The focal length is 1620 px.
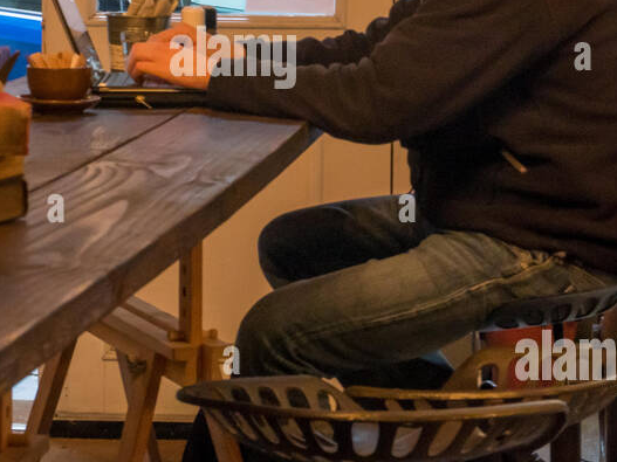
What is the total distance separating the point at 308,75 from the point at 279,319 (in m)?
0.44

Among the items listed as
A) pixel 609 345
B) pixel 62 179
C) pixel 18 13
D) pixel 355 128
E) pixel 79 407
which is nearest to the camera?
pixel 62 179

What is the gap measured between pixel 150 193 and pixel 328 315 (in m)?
0.52

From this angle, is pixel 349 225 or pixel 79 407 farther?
pixel 79 407

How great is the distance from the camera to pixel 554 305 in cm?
238

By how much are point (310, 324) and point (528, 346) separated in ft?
4.59

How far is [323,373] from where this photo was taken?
2.36m

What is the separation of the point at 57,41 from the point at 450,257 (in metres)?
2.01

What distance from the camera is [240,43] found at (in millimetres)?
2867

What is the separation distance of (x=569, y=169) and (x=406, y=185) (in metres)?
1.81

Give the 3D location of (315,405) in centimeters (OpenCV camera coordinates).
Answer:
(1, 23, 217)

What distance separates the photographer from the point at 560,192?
2437mm

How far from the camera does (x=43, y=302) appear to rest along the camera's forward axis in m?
1.28

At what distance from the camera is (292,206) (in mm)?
4216

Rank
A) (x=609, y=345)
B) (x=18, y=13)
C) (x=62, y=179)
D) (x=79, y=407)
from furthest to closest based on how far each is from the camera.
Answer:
(x=18, y=13), (x=79, y=407), (x=609, y=345), (x=62, y=179)

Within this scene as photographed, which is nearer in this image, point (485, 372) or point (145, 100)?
point (145, 100)

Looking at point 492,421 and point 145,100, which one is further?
point 145,100

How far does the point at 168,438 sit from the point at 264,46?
1.77 metres

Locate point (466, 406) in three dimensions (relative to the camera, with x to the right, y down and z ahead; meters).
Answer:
(0.21, 0.23, 2.16)

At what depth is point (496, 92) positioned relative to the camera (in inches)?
97.0

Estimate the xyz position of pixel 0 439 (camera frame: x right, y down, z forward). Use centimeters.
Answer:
(-45, 30, 237)

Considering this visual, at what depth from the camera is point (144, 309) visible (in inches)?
112

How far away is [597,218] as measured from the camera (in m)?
2.45
